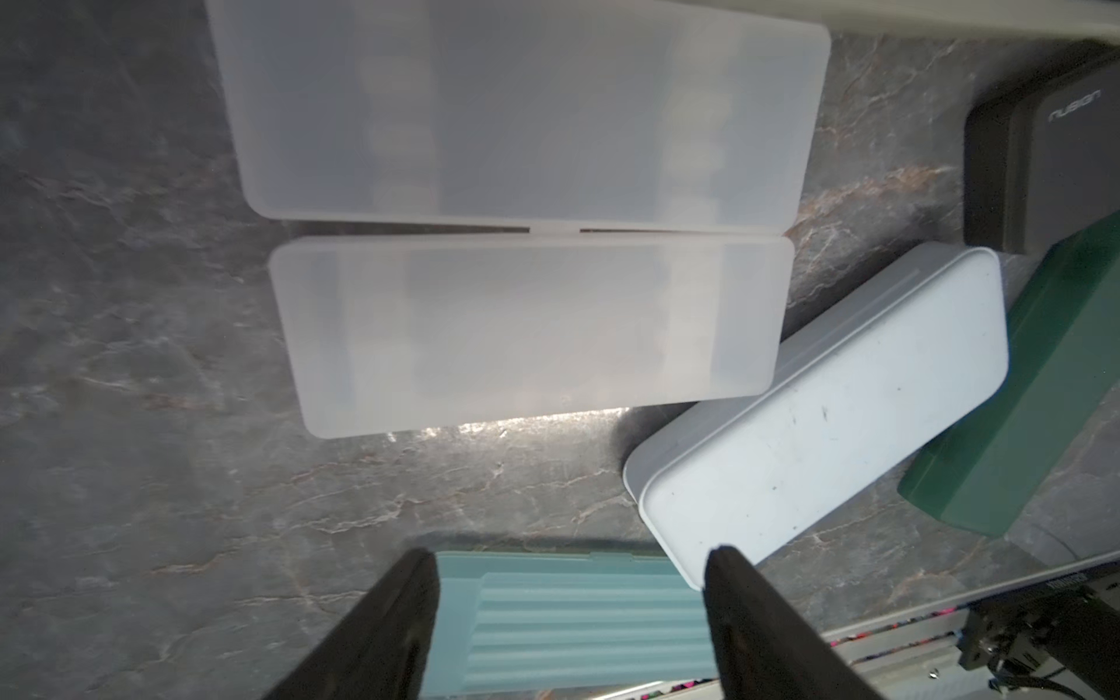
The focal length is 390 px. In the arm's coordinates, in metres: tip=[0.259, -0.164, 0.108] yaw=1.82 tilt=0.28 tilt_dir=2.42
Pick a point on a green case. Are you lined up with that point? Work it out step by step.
Green case: pixel (974, 477)
Going straight down, the gripper lands at: (523, 418)
Error right in the image ≈ 0.262 m
Error up in the image ≈ -0.064 m
Image right, in the arm's axes = (cos(yaw), sin(yaw)) = (cos(1.82), sin(1.82)) = (-0.247, 0.969)
Image up, in the arm's axes = (-sin(yaw), cos(yaw)) = (-0.969, -0.247)
Move = error right × image right + error up × image up = 0.262 × (-0.247, 0.969) + (-0.064) × (-0.969, -0.247) = (-0.003, 0.270) m
Goal = tip + move = (0.259, -0.164) + (-0.003, 0.270) = (0.256, 0.106) m
Length of the move = √((-0.003)² + 0.270²) = 0.270 m
Lined up (within 0.02 m)? 0.270 ≥ 0.02, so no
